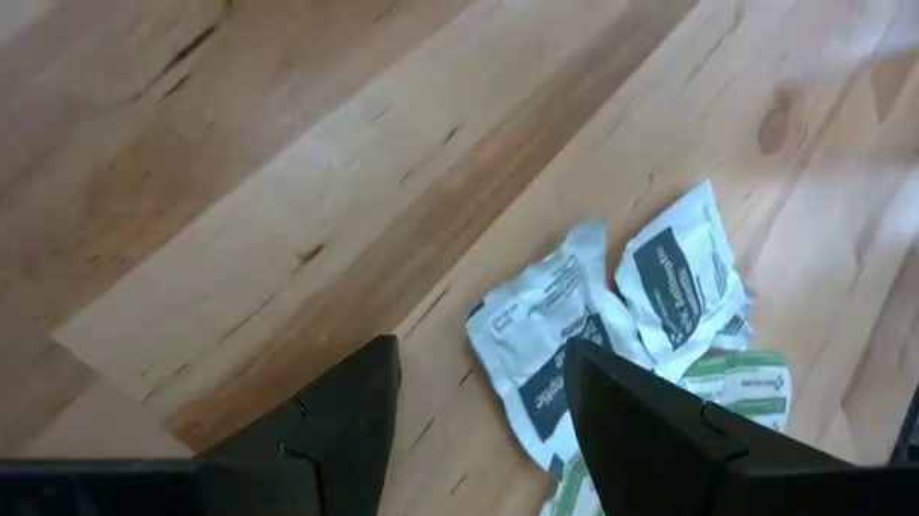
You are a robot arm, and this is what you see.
Input: Lateral offset, tool tip to the packet at <526, 364> in cm?
Output: Right: 1.1 centimetres.
Input: how far do the fingers have to go forward to get to the packet at <526, 364>
(Unit: cm)
Output: Roughly 0.8 centimetres.
